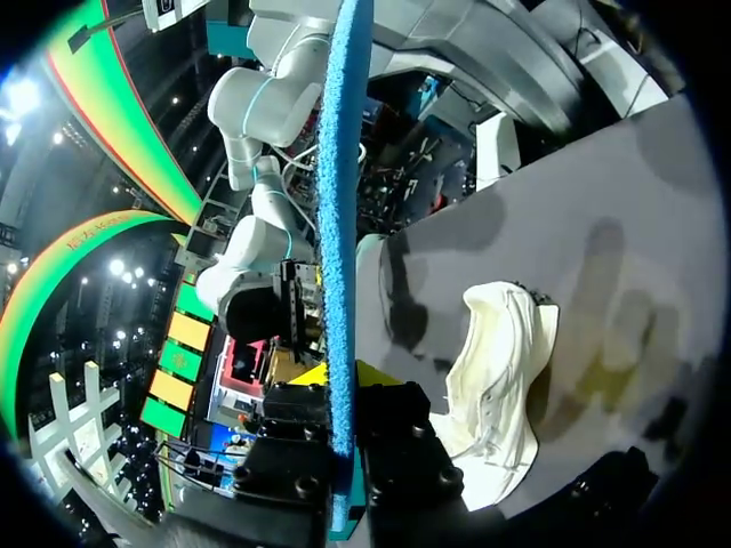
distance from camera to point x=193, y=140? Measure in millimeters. 4172
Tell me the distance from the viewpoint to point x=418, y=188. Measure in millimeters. 2573
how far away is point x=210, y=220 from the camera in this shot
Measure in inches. 79.5
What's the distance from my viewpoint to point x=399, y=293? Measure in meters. 0.635
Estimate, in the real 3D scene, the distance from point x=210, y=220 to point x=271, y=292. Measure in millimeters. 2245
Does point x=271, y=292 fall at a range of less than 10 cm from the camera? No.
